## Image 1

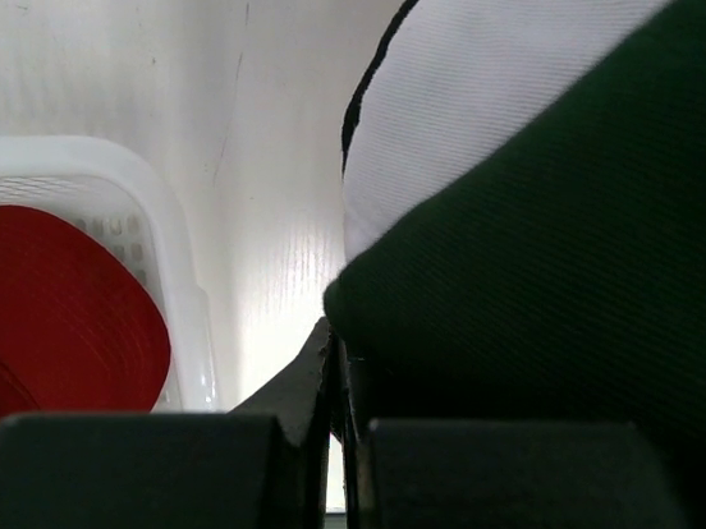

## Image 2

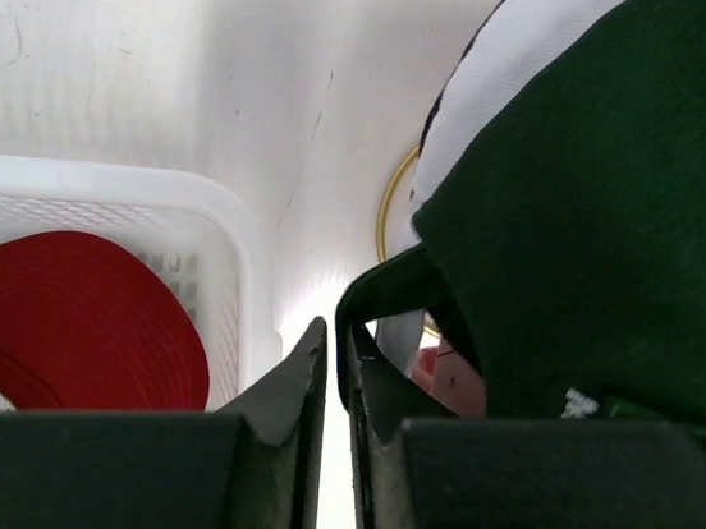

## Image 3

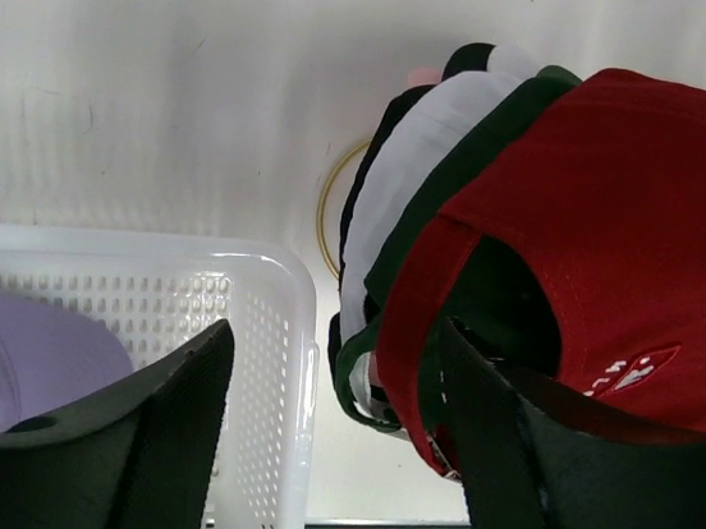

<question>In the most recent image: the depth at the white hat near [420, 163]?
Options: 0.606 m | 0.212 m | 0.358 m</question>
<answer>0.212 m</answer>
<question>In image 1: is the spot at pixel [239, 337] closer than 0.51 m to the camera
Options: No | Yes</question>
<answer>Yes</answer>
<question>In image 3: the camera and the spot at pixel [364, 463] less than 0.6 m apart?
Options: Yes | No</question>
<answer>Yes</answer>
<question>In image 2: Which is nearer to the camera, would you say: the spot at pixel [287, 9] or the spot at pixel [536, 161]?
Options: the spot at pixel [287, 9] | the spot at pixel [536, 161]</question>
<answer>the spot at pixel [536, 161]</answer>
